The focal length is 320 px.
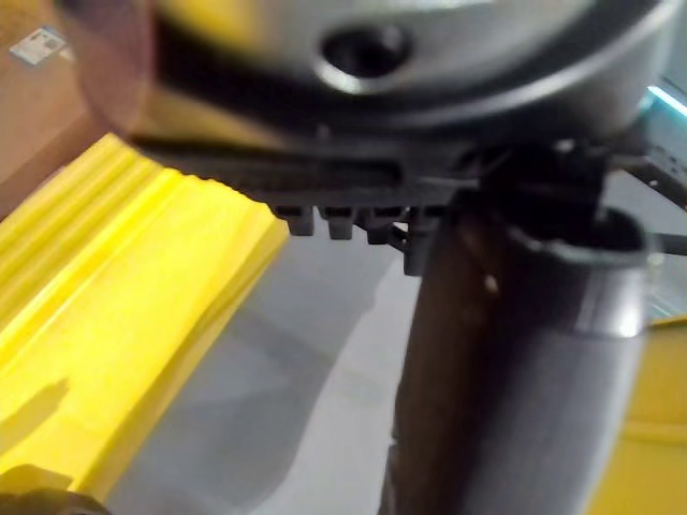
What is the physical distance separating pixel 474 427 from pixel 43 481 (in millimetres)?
361

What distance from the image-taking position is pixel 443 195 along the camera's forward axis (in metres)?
0.067

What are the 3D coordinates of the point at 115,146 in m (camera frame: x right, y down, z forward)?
(-0.151, -0.081, 0.198)

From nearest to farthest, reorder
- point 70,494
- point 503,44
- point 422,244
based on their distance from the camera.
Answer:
point 503,44
point 422,244
point 70,494

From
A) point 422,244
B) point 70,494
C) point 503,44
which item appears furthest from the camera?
point 70,494

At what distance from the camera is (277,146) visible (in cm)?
5.0

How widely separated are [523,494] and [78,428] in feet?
1.171

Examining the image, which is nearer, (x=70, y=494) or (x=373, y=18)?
(x=373, y=18)

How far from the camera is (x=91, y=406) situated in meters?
0.272

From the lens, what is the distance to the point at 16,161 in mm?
367

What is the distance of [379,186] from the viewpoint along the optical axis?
0.063 meters

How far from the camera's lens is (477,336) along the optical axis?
50mm

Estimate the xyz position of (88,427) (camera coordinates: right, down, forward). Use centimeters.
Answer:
(-24.4, 13.6, 28.7)

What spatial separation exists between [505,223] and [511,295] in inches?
0.43

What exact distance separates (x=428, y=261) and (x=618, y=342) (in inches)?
1.22

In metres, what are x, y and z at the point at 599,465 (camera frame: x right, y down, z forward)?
(0.036, 0.028, 0.048)

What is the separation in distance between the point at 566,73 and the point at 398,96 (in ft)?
0.070

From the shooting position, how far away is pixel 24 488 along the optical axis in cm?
22.8

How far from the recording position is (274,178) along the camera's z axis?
0.061 metres

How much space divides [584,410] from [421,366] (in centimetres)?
2.6

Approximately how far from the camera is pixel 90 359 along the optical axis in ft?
0.765

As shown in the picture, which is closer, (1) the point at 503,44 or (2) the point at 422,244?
(1) the point at 503,44

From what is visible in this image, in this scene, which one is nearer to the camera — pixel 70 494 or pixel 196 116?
pixel 196 116
